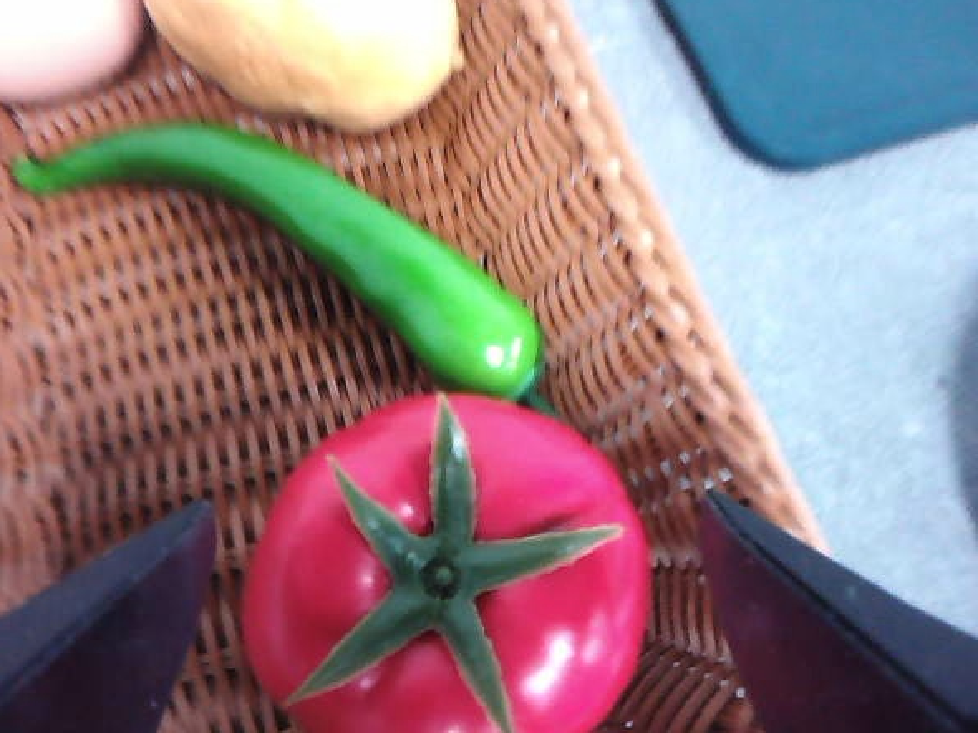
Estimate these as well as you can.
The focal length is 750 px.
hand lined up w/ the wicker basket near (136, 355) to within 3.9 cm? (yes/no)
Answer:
no
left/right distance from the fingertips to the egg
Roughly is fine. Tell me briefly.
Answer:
Close to 12 cm left.
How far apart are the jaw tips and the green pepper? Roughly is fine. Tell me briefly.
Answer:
I estimate 7 cm.
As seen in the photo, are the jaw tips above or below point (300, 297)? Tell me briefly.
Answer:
In the photo, the jaw tips are below point (300, 297).
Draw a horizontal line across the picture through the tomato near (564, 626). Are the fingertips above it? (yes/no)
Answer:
Yes.
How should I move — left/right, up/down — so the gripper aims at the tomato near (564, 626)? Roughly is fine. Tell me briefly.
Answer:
Correction is 2 cm right and 2 cm down.
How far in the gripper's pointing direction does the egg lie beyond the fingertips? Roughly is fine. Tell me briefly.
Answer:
That'd be 12 cm.
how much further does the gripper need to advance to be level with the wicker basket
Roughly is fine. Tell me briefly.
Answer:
That'd be 10 cm.
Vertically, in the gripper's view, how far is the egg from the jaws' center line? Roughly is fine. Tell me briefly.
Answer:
Go 8 cm up.
